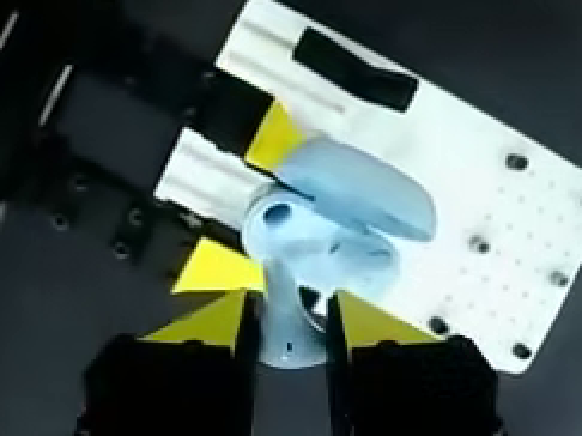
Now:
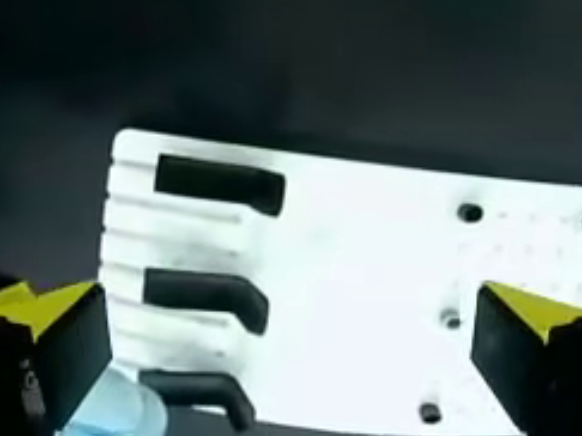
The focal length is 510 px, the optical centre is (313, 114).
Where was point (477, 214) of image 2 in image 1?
[522, 165]
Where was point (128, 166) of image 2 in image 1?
[251, 29]
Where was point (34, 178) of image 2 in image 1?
[139, 11]
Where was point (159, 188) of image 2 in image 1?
[295, 56]
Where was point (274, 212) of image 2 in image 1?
[401, 106]
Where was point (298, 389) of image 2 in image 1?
hidden
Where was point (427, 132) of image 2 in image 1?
[499, 89]
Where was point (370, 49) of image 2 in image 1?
[477, 8]
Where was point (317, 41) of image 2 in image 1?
out of view
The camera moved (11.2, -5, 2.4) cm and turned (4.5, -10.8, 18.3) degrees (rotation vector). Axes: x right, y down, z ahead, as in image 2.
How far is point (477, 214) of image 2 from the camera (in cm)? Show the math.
Same point in image 1: (522, 165)
Lens distortion: too large to triangulate
Estimated depth ~ 25.5 cm
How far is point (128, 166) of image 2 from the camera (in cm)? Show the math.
Same point in image 1: (251, 29)
Lens distortion: too large to triangulate
Estimated depth ~ 26.8 cm
